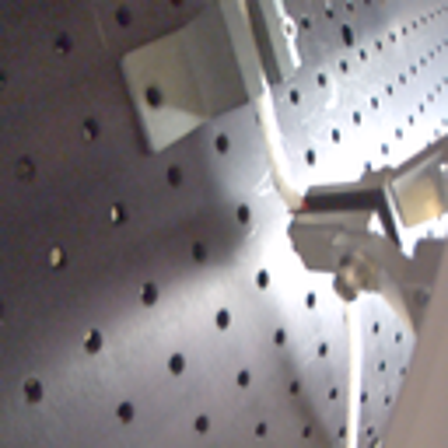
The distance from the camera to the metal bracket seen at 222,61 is 0.124 meters.
